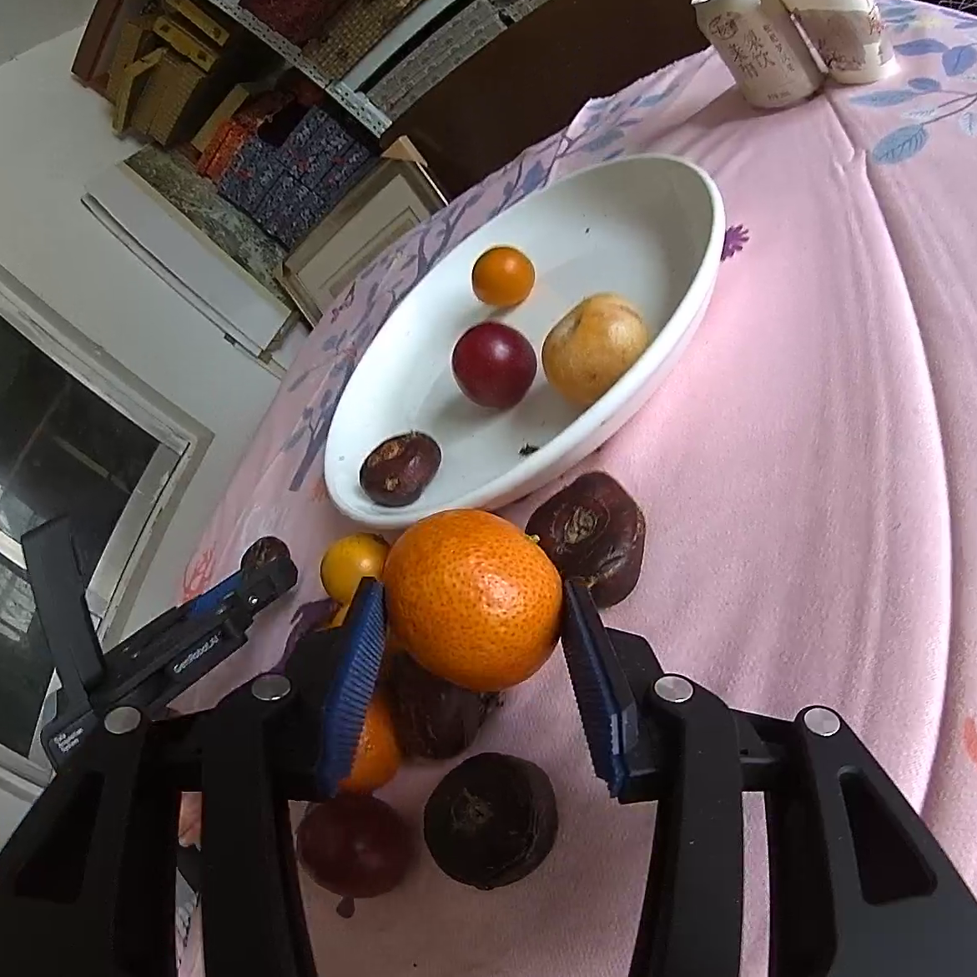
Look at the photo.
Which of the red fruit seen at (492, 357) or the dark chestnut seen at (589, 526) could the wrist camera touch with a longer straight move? the red fruit
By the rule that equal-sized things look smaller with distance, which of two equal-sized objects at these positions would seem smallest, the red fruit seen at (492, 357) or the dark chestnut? the red fruit
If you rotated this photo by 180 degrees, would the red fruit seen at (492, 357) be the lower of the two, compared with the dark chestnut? yes
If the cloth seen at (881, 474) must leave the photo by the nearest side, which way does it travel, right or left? right
